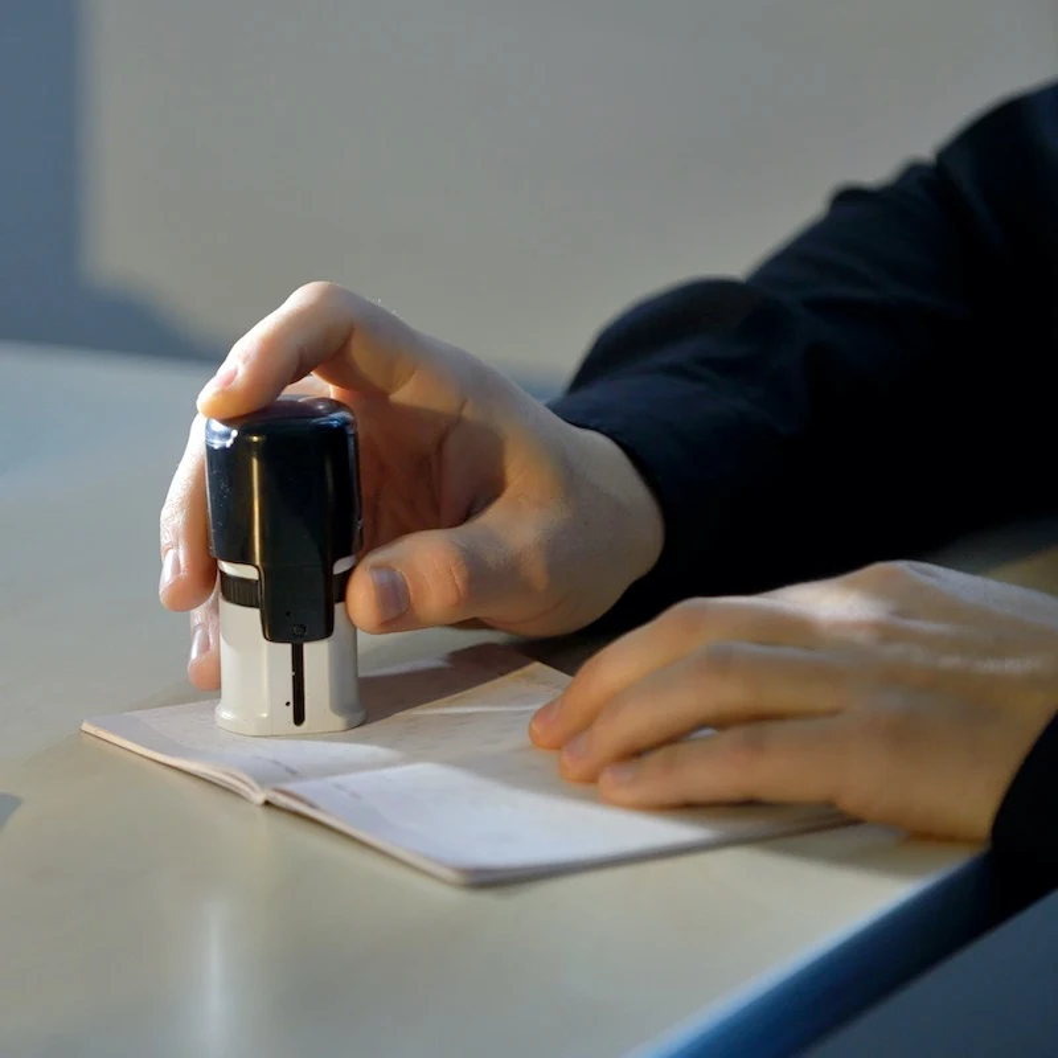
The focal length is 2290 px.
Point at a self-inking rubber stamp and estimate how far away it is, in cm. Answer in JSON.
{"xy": [284, 566], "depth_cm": 53.9}
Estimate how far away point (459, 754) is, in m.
0.54
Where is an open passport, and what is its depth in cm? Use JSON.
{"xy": [447, 776], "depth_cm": 52.6}
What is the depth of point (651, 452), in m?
0.66
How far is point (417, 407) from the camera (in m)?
0.61
